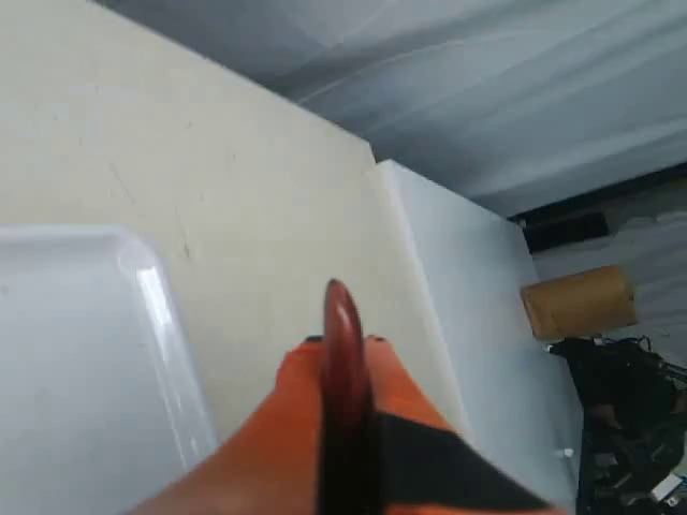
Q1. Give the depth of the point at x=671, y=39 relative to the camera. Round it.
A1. Approx. 34 inches

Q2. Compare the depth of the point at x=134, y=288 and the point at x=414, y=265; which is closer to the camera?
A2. The point at x=134, y=288

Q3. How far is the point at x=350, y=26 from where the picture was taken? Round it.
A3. Approx. 25 inches

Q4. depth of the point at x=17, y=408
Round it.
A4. Approx. 8 inches

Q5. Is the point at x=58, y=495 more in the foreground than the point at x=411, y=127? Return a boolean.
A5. True

